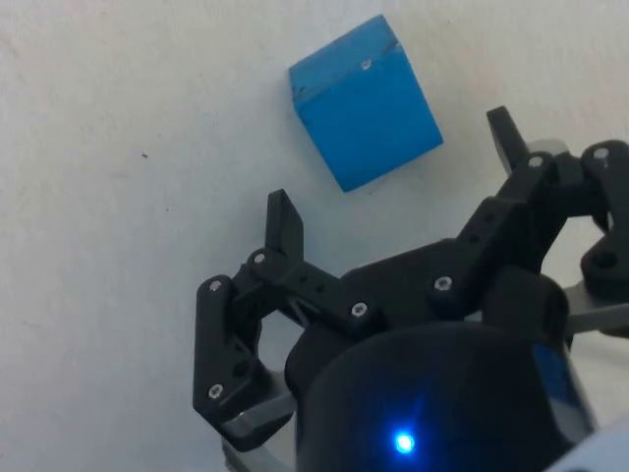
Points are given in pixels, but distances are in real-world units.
the spot at column 162, row 143 distance from the spot at column 543, row 130 ... 0.199 m
the spot at column 419, row 133 distance to camera ... 0.258 m
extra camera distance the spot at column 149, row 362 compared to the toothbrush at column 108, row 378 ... can't see any toothbrush
